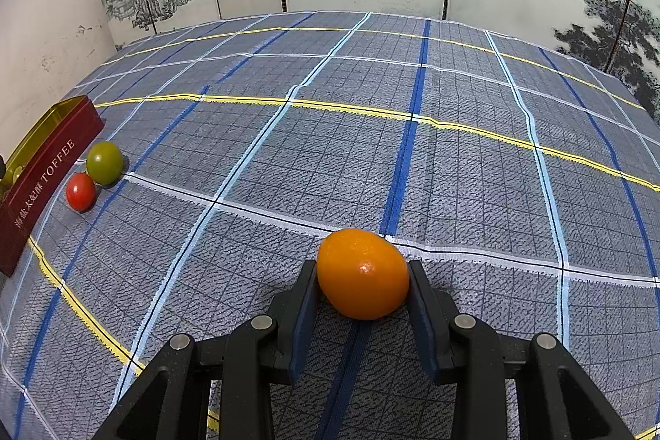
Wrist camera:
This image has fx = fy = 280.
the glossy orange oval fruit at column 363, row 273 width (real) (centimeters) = 3
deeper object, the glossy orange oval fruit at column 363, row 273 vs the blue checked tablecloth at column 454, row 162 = blue checked tablecloth
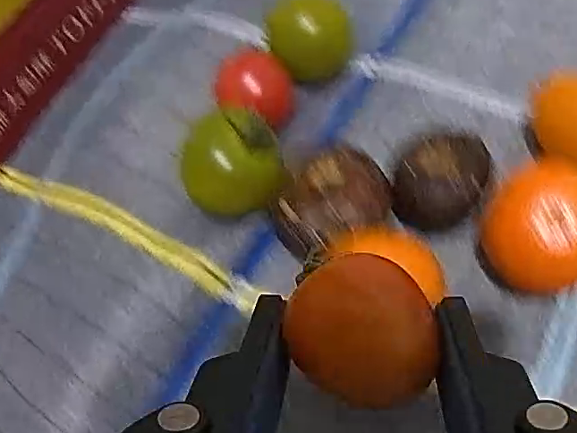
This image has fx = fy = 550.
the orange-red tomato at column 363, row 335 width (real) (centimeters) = 3
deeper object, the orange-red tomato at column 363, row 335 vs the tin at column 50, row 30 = tin
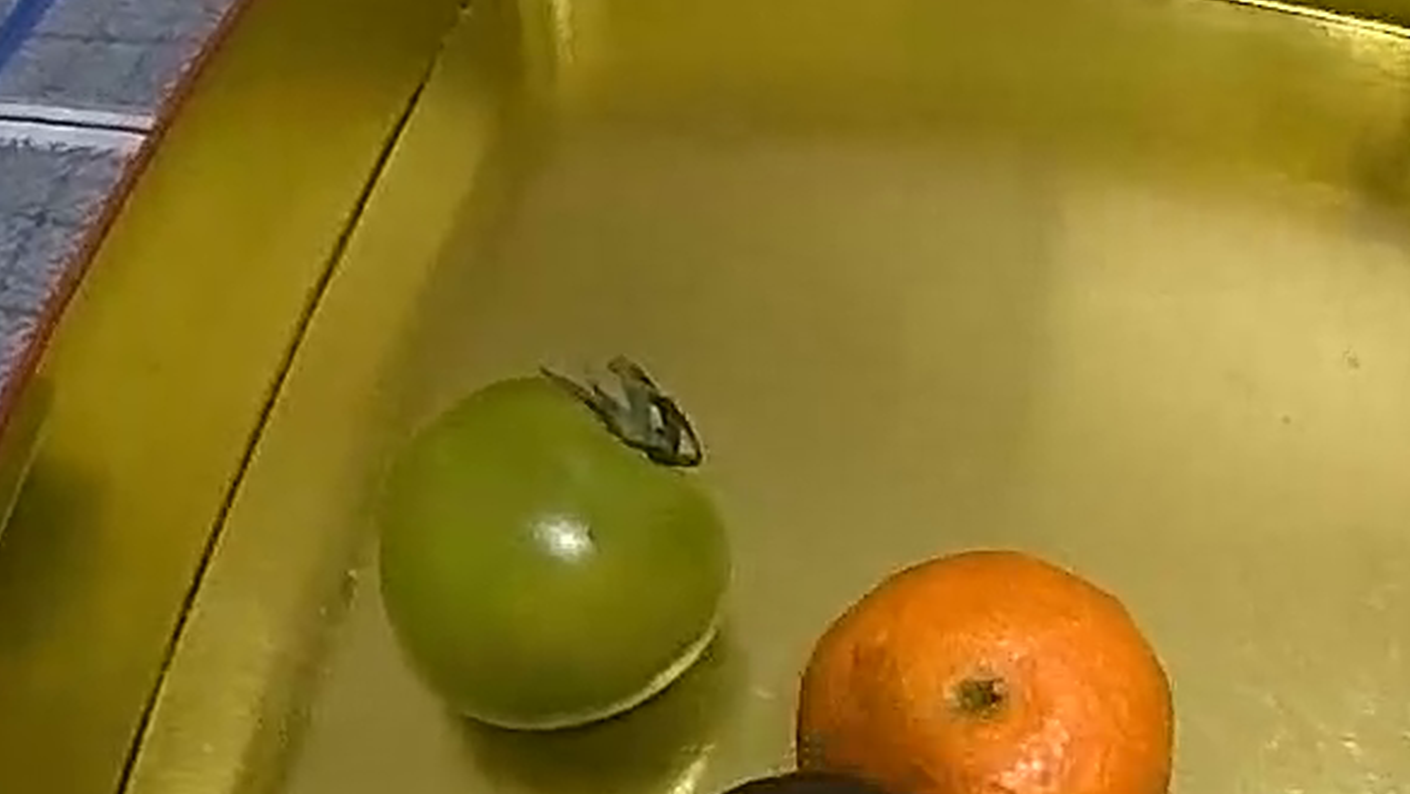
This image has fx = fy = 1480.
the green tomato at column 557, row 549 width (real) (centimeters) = 4
